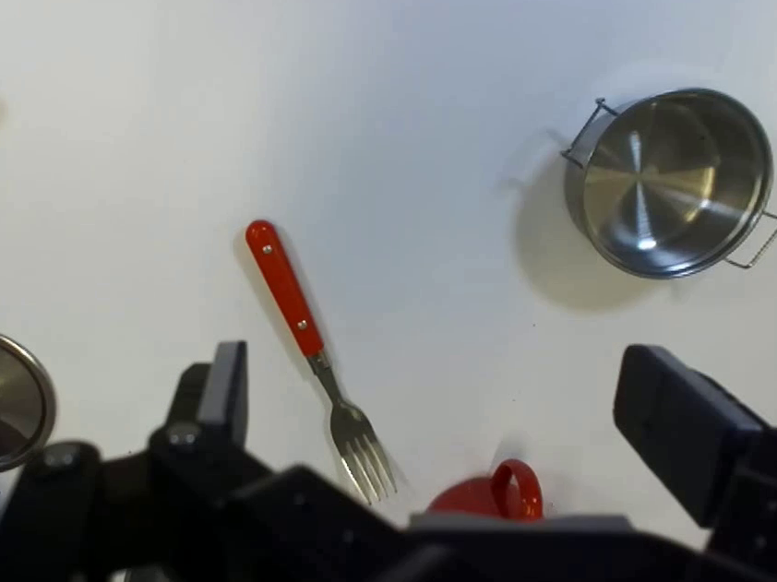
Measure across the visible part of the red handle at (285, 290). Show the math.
Real span ≈ 8.7 cm
Endpoints: (254, 221), (315, 354)
Span in the image = sqrt((315 - 254)^2 + (354 - 221)^2) = 146 px
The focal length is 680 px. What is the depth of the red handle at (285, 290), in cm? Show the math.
Depth = focal length * real span / span in the image = 680 * 8.7 / 146 = 40.5 cm
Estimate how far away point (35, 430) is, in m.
0.427
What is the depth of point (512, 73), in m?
0.367
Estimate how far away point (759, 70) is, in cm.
36.9
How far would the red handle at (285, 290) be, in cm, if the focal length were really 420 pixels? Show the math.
Depth = focal length * real span / span in the image = 420 * 8.7 / 146 = 25.0 cm
